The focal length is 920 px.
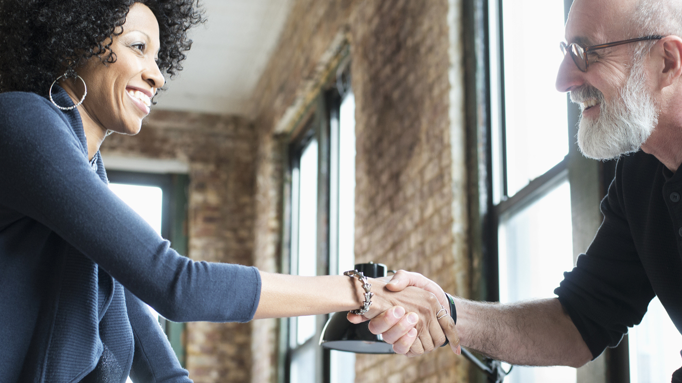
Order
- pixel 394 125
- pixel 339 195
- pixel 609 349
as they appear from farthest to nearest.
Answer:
pixel 339 195 → pixel 394 125 → pixel 609 349

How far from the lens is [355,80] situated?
533 centimetres

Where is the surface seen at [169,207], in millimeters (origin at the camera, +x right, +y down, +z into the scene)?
(-1535, 145, 8320)

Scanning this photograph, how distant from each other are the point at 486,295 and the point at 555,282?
525 mm

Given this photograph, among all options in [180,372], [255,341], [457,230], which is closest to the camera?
[180,372]

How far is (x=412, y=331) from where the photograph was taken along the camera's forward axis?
2.23m

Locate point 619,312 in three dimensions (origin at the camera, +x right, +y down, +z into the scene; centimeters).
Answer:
(63, 27, 205)

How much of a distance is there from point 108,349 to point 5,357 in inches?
12.2

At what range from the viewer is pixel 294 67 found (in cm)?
689

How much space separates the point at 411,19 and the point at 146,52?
2.68 meters

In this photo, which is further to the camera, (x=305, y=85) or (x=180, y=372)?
(x=305, y=85)

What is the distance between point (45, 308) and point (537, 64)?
238 cm

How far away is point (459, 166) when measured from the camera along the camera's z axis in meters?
3.87

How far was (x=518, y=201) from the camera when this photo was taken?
350cm

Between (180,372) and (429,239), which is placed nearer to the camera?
(180,372)

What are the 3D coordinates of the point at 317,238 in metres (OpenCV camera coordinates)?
(-0.16, 0.32, 6.29)

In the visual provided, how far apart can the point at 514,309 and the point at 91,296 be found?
40.2 inches

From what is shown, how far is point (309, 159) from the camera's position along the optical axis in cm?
717

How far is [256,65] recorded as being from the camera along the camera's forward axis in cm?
793

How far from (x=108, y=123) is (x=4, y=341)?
21.3 inches

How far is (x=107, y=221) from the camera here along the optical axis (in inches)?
62.3

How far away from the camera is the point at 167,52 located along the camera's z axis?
2.28m

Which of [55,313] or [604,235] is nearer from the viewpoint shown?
[55,313]
